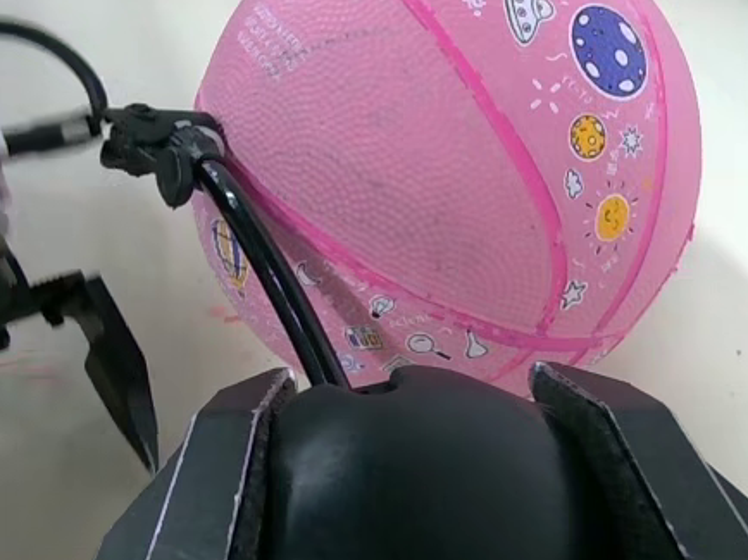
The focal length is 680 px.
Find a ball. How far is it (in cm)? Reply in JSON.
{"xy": [461, 119], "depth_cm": 17.4}
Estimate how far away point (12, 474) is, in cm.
26.1
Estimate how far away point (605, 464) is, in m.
0.07
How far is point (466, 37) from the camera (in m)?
0.17
